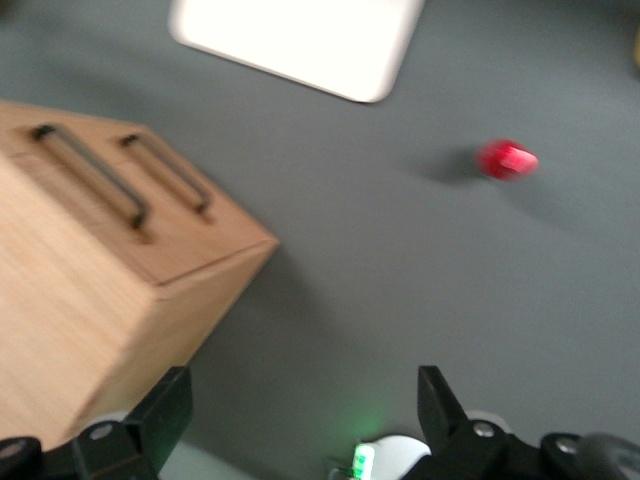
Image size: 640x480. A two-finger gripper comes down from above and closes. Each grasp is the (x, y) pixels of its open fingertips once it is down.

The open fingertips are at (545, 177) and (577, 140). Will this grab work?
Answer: No

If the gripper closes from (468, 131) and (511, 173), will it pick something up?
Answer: No

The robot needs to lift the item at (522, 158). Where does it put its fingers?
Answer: [[495, 183], [528, 139]]

